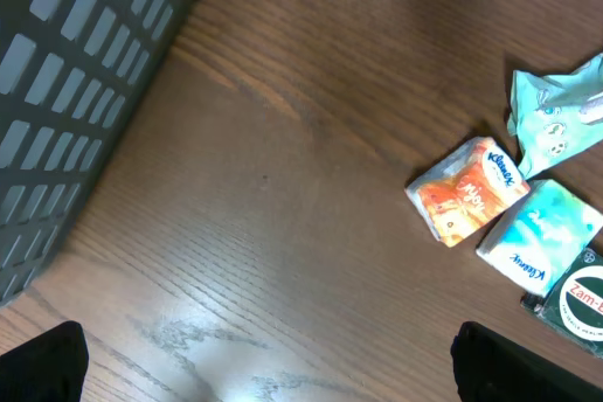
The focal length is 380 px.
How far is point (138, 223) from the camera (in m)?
0.322
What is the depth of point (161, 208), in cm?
32.1
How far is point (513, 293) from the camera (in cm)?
30.5
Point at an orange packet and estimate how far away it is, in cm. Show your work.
Location: (471, 186)
Opposite edges: (424, 219), (510, 159)
Span in pixels = √((510 - 424)² + (219 - 159)²) = 105 px
Physical span ≈ 7.5 cm
Distance = focal length × physical span / span in pixels = 380 × 7.5 / 105 = 27.1 cm
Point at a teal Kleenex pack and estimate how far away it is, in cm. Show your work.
Location: (541, 234)
Opposite edges: (507, 276), (573, 195)
Span in pixels = √((573 - 507)² + (276 - 195)²) = 104 px
Physical span ≈ 7.4 cm
Distance = focal length × physical span / span in pixels = 380 × 7.4 / 104 = 27.0 cm
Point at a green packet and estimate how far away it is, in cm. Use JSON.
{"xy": [588, 307], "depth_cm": 27.7}
